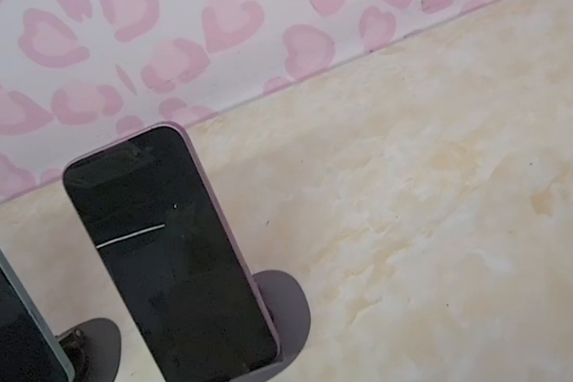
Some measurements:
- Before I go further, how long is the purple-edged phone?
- 0.144 m
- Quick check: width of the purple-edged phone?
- 0.070 m
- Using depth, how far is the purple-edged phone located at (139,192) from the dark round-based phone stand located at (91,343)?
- 0.193 m
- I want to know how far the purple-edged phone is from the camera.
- 0.290 m
